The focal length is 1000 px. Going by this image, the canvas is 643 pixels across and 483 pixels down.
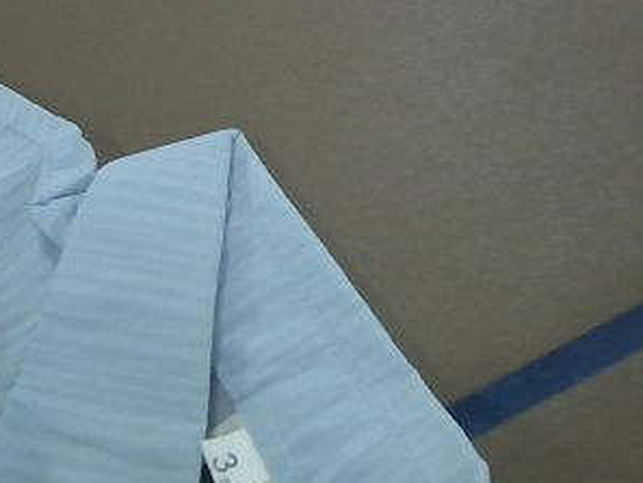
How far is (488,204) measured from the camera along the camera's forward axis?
262 mm

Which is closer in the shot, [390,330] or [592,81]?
[390,330]

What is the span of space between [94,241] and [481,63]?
0.118m

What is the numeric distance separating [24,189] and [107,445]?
0.093m

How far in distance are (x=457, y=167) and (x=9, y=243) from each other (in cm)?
12.4

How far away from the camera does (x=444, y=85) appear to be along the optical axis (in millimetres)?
283

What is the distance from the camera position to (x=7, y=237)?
0.280 m

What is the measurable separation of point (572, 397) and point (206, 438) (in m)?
0.084

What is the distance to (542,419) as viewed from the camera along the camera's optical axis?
231mm

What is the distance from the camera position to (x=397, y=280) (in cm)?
25.7

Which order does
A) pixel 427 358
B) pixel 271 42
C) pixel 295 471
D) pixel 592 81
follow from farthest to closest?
pixel 271 42 > pixel 592 81 > pixel 427 358 > pixel 295 471

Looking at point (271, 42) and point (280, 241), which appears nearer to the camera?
point (280, 241)

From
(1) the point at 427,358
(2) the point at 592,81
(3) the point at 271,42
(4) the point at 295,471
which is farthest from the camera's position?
(3) the point at 271,42

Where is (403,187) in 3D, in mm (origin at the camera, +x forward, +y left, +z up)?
(270, -22, 15)

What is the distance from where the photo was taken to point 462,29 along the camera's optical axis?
291 mm

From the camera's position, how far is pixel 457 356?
24.4cm

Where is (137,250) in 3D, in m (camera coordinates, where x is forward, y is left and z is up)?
(0.253, 0.046, -0.002)

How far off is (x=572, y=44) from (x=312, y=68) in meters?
0.076

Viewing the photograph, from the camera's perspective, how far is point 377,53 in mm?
294

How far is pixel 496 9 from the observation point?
29.2cm

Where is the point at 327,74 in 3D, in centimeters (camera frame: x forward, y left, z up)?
(29.5, -0.2, 4.9)

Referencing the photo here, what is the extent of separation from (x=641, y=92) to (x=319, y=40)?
0.097 metres
